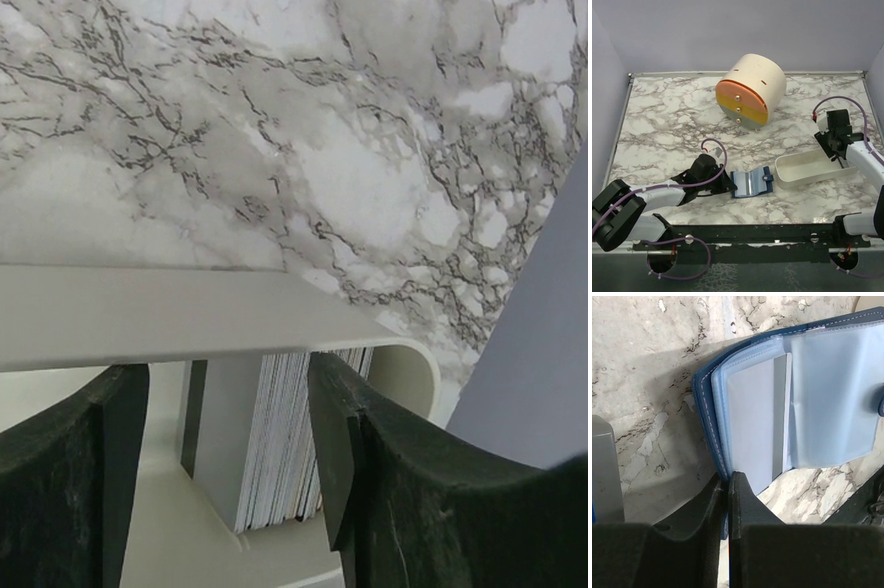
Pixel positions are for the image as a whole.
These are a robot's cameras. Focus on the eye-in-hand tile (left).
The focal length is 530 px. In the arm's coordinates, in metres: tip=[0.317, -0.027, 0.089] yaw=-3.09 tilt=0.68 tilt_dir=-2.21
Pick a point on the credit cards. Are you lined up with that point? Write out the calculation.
Credit cards: at (287, 421)
Spot straight below the gripper: (229, 362)
Gap right in the picture: about 0.036 m
Gap up in the picture: about -0.046 m
Picture right, in the arm's axes = (cos(yaw), sin(yaw)) = (cos(-3.09), sin(-3.09)) = (-0.999, -0.052)
Picture up, in the arm's axes = (-sin(yaw), cos(yaw)) = (0.052, -0.999)
Move = gap right * picture right + gap up * picture up = 0.036 * (-0.999, -0.052) + (-0.046) * (0.052, -0.999) = (-0.038, 0.044) m
New position = tip + move = (0.317, -0.027) + (-0.038, 0.044) = (0.279, 0.017) m
Length of the move = sqrt((-0.038)^2 + 0.044^2) = 0.058 m
Lined up (within 0.02 m)? 0.058 >= 0.02, so no
